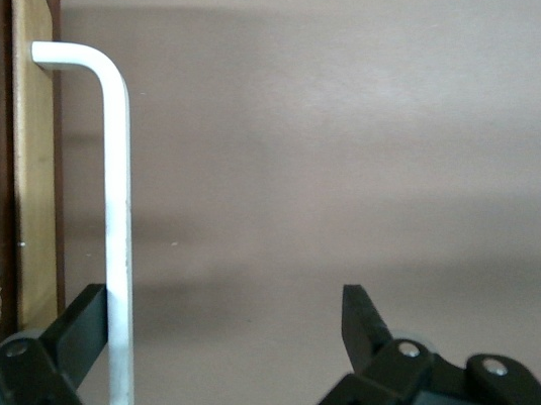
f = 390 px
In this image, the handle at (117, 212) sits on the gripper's left.
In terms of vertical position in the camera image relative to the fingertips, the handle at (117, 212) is further up.
